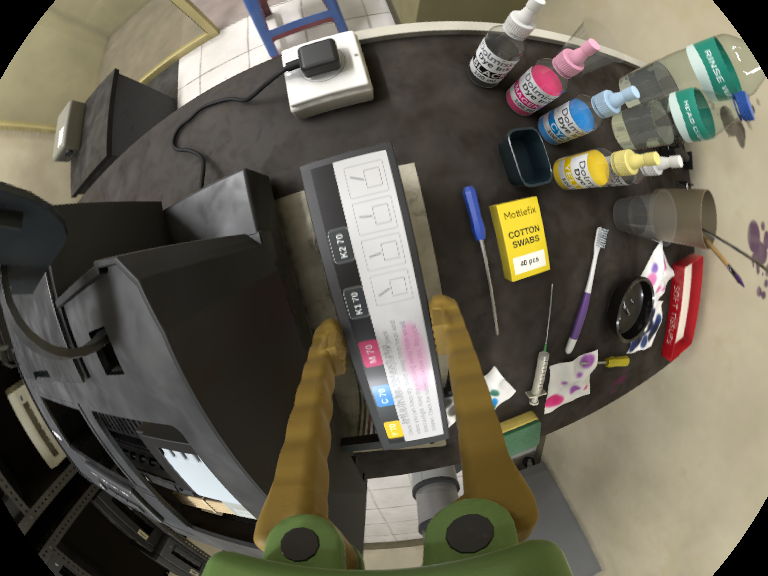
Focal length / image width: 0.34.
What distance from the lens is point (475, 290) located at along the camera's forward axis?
29.9 cm

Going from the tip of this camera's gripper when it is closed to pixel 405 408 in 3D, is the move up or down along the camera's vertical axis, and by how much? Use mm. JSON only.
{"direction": "down", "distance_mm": 65}

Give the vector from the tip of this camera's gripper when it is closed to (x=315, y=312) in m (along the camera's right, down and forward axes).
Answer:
(-0.084, 0.004, 0.134)

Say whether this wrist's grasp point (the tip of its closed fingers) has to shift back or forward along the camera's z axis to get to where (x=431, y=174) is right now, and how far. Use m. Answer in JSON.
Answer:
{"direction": "forward", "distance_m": 0.096}

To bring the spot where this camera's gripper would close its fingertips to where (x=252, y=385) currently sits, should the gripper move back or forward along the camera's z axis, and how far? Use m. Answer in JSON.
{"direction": "back", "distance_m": 0.039}

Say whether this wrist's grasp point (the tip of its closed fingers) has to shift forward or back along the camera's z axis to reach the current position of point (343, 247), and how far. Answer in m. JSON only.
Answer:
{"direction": "back", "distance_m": 0.018}

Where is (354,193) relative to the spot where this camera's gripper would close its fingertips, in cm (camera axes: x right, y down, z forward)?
(-1.9, -8.0, -2.6)

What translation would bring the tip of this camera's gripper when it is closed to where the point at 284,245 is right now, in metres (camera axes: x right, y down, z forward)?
(-0.113, -0.072, 0.105)

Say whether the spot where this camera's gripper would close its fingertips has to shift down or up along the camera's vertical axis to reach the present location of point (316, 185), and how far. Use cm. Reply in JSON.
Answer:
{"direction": "up", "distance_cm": 8.5}

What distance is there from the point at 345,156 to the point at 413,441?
0.22 metres

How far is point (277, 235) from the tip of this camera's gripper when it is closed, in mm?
167

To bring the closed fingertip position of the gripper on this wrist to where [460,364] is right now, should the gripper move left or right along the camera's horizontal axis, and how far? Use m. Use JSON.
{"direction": "right", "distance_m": 0.027}

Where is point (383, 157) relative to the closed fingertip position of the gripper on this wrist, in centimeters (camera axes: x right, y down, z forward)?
(-0.2, -10.1, -3.2)

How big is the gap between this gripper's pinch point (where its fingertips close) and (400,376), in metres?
0.04

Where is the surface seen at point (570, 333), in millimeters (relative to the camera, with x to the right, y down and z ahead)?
(272, 66, 313)

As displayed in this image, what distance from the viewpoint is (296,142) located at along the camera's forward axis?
25.8 cm

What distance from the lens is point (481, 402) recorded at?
7.3cm

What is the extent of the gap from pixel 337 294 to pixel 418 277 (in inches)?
2.00

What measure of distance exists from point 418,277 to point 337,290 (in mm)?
50

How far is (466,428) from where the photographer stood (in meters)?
0.06
